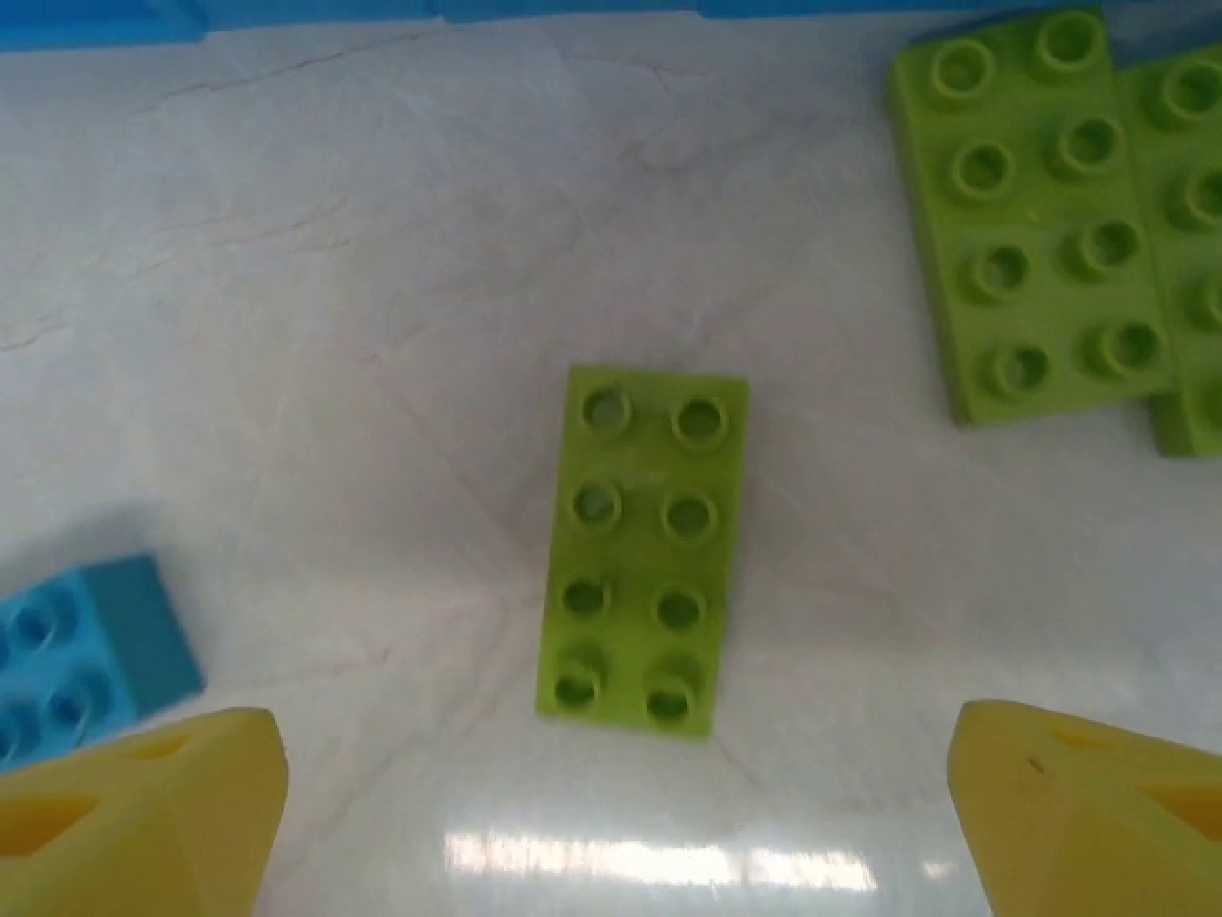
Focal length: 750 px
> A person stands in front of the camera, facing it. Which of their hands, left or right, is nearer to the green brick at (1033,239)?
Left
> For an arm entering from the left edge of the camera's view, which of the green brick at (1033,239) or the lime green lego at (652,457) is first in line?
The lime green lego
